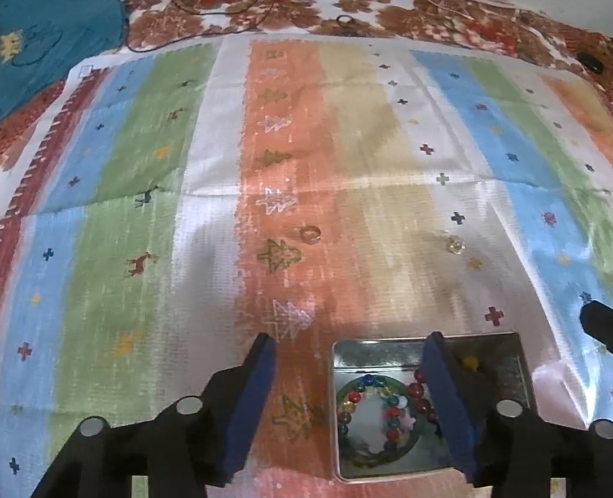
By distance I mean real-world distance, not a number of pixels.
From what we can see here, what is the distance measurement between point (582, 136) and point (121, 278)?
764 millimetres

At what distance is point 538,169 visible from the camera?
40.9 centimetres

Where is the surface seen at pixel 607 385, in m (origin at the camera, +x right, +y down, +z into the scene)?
(0.305, 0.142, 0.235)

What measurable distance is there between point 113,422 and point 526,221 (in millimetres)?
470

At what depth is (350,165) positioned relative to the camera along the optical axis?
39.0 cm

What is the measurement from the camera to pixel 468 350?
23.3 centimetres

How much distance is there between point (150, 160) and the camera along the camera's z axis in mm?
390

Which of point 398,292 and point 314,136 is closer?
point 398,292

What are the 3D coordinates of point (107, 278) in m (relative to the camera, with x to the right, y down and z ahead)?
(-0.197, 0.027, 0.301)

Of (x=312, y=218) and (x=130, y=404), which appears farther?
(x=312, y=218)

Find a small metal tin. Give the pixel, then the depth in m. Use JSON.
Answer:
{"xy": [382, 354], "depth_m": 0.235}

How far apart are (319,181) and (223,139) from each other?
138 millimetres

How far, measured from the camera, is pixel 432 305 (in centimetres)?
29.7

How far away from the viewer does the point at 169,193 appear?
35.6cm

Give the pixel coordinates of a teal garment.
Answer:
(49, 31)

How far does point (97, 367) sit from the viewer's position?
24.9cm

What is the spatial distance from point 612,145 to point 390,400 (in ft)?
2.301

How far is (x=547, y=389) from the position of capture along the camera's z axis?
0.759 ft

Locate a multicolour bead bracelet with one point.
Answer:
(377,418)

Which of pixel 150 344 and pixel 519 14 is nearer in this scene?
pixel 150 344
